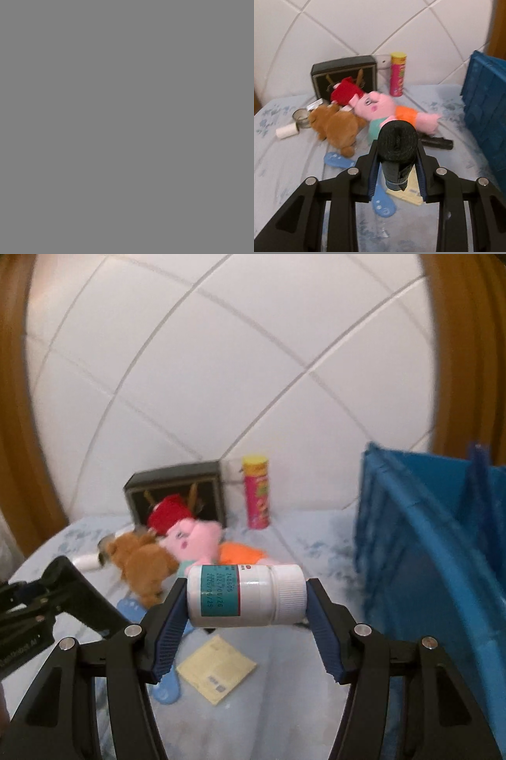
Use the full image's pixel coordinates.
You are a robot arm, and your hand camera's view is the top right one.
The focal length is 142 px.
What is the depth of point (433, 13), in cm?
57.0
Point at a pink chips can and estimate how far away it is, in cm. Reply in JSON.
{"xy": [397, 74], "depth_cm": 61.1}
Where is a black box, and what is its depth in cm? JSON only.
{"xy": [344, 74], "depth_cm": 53.0}
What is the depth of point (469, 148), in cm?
46.1
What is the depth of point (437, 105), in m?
0.65
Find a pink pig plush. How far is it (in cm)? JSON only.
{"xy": [382, 107], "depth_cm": 40.3}
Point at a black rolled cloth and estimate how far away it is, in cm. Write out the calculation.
Pixel: (397, 143)
Edges: (377, 154), (416, 157)
Size in pixels = sqrt((416 - 377)^2 + (157 - 154)^2) = 39 px
Real size ≈ 2.9 cm
Distance = focal length * real size / size in pixels = 142 * 2.9 / 39 = 10.6 cm
